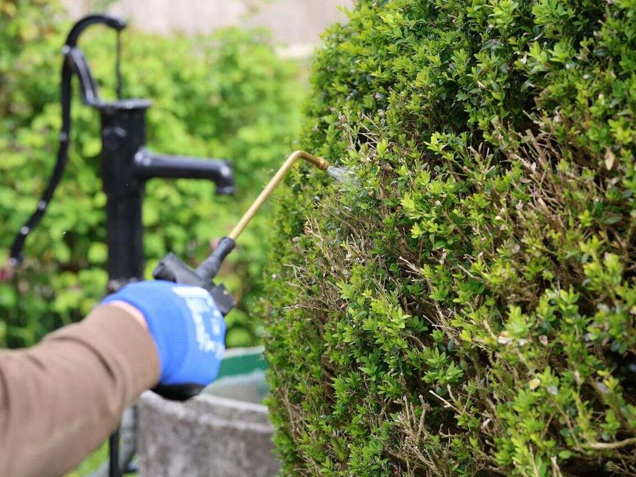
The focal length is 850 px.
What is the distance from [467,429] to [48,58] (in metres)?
4.11

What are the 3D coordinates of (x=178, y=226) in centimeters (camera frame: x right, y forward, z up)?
(-83, 502, 7)

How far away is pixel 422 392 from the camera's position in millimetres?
1591

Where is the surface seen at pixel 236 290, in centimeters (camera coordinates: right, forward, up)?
(-49, 515, -32)

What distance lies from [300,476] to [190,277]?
0.64 meters

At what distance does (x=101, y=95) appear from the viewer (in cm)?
485

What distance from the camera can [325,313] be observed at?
5.86 ft

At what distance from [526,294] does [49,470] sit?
0.78 metres

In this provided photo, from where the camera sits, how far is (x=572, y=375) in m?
1.31

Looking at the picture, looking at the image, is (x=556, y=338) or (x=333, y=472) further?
(x=333, y=472)

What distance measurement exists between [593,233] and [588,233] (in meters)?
0.03

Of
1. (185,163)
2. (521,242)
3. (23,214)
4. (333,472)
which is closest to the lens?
(521,242)

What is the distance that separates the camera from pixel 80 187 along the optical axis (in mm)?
4960

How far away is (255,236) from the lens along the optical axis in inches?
199

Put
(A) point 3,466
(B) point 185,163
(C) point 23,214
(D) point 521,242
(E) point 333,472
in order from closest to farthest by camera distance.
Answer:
(A) point 3,466 < (D) point 521,242 < (E) point 333,472 < (B) point 185,163 < (C) point 23,214

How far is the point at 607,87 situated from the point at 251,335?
3992 mm

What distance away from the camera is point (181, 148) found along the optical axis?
16.3 feet

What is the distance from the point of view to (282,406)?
6.57 feet

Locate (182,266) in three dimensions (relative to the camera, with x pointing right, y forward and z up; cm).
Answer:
(-26, 165, -5)

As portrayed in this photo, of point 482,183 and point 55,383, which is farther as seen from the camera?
point 482,183

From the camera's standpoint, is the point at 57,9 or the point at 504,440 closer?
the point at 504,440

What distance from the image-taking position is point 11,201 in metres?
4.87

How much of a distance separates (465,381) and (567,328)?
0.80 ft
